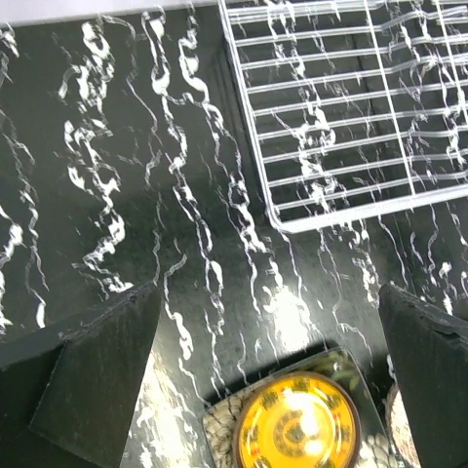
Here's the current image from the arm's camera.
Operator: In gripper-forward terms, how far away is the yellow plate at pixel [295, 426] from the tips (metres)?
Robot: Close to 0.04 m.
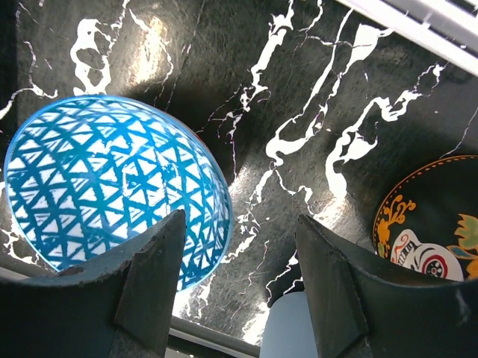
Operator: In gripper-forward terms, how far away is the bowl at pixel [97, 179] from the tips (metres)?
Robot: Close to 0.04 m.
